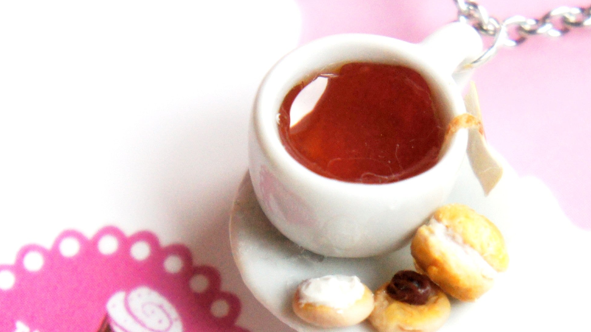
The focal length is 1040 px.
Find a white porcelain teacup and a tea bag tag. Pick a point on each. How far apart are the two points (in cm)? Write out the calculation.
White porcelain teacup: at (343, 200), depth ≈ 8.0 cm
Tea bag tag: at (482, 148), depth ≈ 8.9 cm
Gap in the image plane ≈ 1.3 cm
Depth gap = 8.9 - 8.0 = 0.9 cm
Total distance = sqrt(gap in the image plane^2 + depth gap^2) = sqrt(1.3^2 + 0.9^2) = 1.6 cm
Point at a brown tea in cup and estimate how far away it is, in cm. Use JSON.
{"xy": [363, 123], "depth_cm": 8.6}
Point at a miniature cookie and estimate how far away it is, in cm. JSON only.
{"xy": [460, 251], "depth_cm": 8.3}
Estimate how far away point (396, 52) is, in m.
0.084
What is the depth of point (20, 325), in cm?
9.6
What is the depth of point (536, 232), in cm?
9.9
